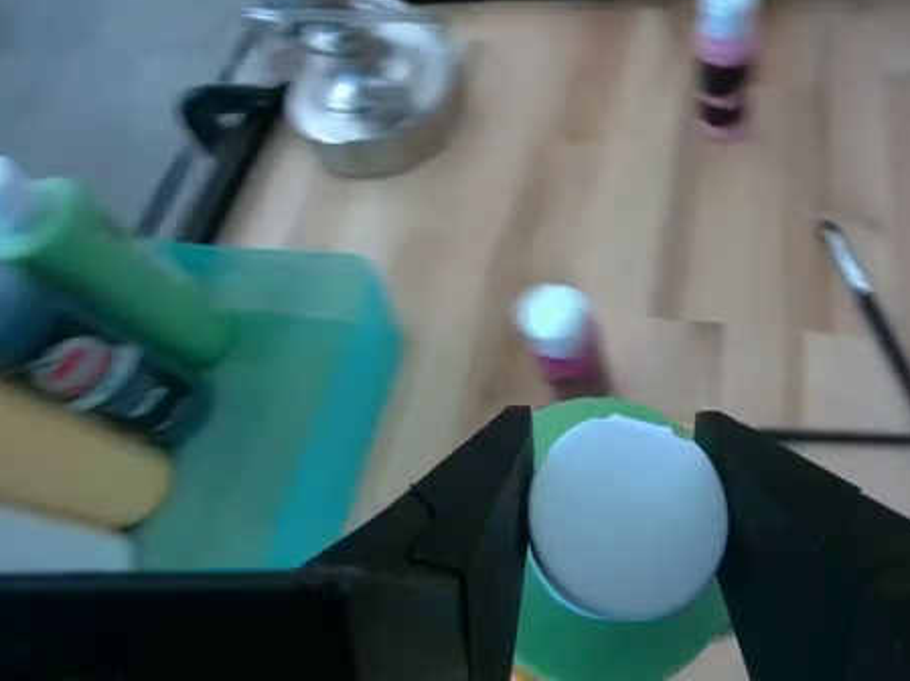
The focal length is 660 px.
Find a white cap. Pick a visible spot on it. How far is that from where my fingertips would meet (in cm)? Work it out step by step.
Where the fingertips would meet: pixel (615, 437), depth ≈ 11.0 cm
White cap: pixel (552, 313), depth ≈ 27.9 cm
Forward = object depth - fingertip depth = 27.9 - 11.0 = 16.9 cm
Right of the fingertips ≈ -1.1 cm
Down from the fingertips ≈ -2.3 cm
Distance = sqrt(forward^2 + right^2 + down^2) = sqrt(16.9^2 + (-1.1)^2 + (-2.3)^2) = 17.1 cm
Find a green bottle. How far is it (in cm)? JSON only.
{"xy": [47, 232], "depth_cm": 30.7}
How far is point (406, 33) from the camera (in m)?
0.467
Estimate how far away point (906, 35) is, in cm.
44.2
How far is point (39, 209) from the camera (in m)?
0.309
